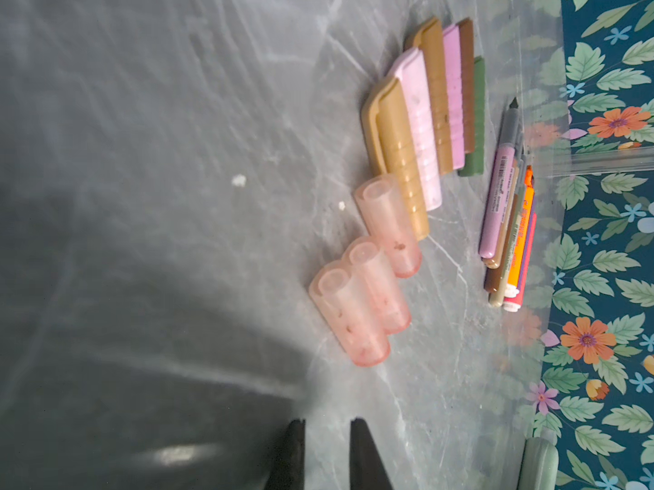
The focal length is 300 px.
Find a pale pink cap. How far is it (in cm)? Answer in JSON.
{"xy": [364, 256], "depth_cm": 10.1}
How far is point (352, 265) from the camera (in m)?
0.100
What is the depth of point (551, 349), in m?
0.664
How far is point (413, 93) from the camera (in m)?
0.115
